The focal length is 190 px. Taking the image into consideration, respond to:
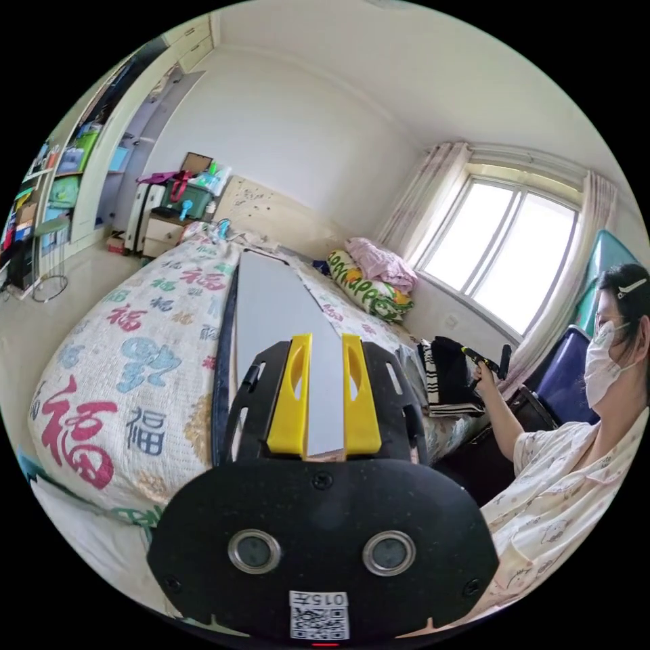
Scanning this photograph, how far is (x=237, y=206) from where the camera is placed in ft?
6.354

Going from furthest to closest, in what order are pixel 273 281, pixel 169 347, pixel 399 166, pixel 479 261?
pixel 399 166
pixel 479 261
pixel 273 281
pixel 169 347

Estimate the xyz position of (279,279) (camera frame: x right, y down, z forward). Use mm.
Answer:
(-359, -370, 1324)

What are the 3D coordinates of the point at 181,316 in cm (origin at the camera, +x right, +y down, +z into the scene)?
(-52.5, -5.1, 55.4)

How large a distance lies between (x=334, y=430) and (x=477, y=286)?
2199mm

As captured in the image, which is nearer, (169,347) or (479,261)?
(169,347)

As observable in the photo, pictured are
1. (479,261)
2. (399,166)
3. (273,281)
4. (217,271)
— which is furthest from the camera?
(399,166)

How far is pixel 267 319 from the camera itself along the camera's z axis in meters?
0.801

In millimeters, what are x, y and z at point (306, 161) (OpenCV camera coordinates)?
(-302, -2290, 1947)

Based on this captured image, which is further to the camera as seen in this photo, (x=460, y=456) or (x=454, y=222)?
(x=454, y=222)

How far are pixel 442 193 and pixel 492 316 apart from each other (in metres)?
1.729

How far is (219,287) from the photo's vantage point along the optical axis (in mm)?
860

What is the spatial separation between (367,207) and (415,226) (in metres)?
0.897

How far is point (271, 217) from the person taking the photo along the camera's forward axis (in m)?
2.184

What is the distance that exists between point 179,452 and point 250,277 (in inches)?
41.04

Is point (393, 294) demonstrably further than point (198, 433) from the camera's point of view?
Yes

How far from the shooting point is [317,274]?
218.9 centimetres

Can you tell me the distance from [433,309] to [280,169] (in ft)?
8.459

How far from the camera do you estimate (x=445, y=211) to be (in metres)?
1.991

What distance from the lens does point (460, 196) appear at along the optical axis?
187.8 centimetres

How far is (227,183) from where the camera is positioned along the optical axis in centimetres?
176.7

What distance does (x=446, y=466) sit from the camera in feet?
2.445

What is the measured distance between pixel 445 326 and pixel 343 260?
138.4 cm
